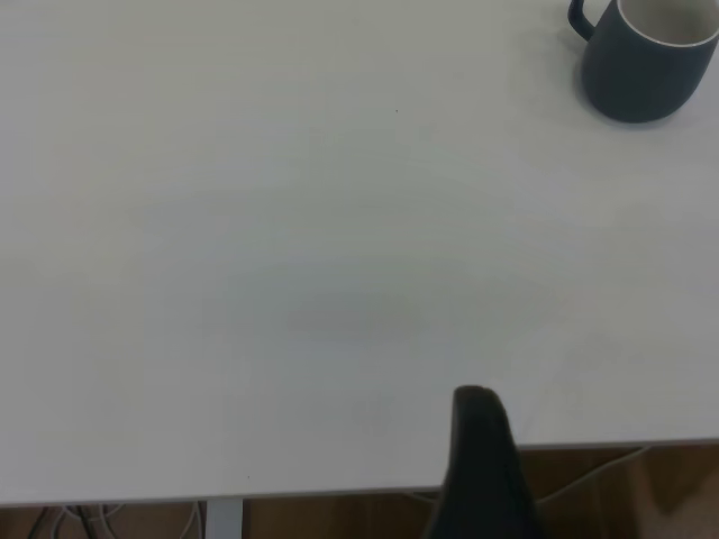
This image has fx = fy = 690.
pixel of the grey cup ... <646, 57>
